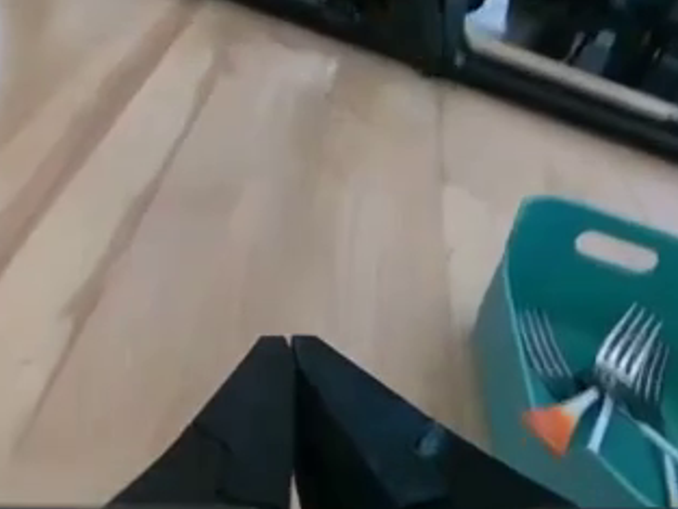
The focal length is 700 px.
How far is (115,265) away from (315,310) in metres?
0.108

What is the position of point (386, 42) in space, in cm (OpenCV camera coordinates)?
(4.4, -20.8, 70.5)

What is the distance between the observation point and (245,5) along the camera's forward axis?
2.223 feet

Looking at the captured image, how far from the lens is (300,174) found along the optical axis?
1.583 ft

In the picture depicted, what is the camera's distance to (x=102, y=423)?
10.87 inches

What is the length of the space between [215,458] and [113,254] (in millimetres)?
305

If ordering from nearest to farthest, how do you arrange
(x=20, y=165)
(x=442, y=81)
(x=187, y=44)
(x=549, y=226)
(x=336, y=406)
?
(x=336, y=406), (x=20, y=165), (x=549, y=226), (x=187, y=44), (x=442, y=81)

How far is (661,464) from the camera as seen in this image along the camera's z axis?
387 millimetres

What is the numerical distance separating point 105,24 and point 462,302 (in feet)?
1.160

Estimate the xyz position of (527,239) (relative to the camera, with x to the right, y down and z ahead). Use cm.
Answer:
(9.9, -0.8, 40.3)

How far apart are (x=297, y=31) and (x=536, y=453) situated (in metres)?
0.487

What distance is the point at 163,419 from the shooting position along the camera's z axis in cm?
29.0

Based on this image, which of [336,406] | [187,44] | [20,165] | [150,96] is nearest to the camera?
[336,406]

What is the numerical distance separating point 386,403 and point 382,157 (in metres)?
0.467

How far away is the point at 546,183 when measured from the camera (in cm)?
61.1

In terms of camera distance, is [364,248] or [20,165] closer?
[20,165]

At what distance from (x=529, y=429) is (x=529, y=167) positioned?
36.5 centimetres

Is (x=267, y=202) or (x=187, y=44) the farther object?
(x=187, y=44)

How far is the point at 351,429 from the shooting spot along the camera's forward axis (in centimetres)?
7.6

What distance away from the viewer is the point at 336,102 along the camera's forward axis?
585 mm

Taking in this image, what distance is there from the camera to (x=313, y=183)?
0.479 m

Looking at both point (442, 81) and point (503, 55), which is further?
point (503, 55)

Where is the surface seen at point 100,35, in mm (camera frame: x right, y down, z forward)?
(-187, -172, 531)
